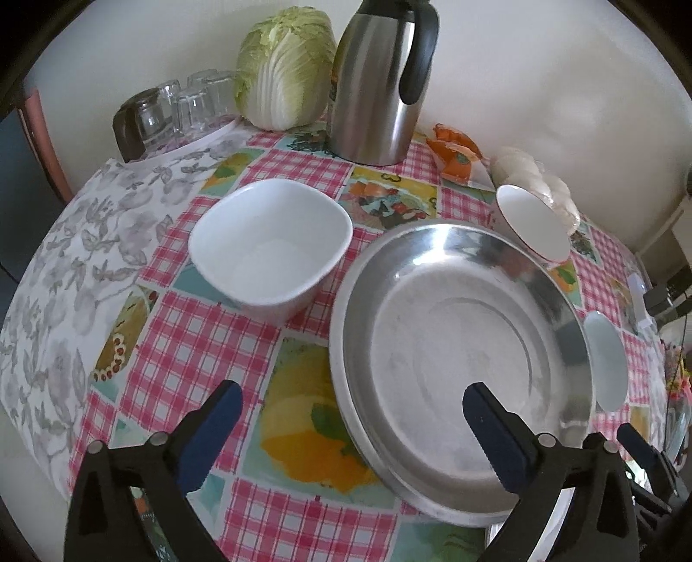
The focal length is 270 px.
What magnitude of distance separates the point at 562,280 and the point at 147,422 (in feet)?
1.629

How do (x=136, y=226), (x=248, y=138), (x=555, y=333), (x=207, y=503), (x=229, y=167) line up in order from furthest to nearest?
1. (x=248, y=138)
2. (x=229, y=167)
3. (x=136, y=226)
4. (x=555, y=333)
5. (x=207, y=503)

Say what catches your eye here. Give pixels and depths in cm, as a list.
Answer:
- tablecloth (277, 346): 20.2 cm
- square white bowl (270, 251): 23.7 cm
- steel dish (459, 346): 19.2 cm

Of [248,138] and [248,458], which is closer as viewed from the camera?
[248,458]

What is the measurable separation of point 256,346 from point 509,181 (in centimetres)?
36.7

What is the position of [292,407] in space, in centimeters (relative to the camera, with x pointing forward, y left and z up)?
(18.3, 4.3, -7.5)

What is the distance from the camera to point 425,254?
0.211 m

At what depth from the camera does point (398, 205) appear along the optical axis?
29.2 centimetres

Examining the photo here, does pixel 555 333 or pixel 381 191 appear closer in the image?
pixel 555 333

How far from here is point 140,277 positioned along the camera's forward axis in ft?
0.690

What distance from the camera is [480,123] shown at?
38.0 centimetres

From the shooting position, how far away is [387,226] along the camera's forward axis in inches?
10.73

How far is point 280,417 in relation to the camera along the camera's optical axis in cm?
17.8

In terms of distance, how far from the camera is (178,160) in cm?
30.3

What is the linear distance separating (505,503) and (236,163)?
44.6 cm

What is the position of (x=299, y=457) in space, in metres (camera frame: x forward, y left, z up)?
(0.166, 0.037, -0.110)

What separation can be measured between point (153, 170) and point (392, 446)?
1.531 feet

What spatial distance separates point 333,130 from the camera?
1.012 ft
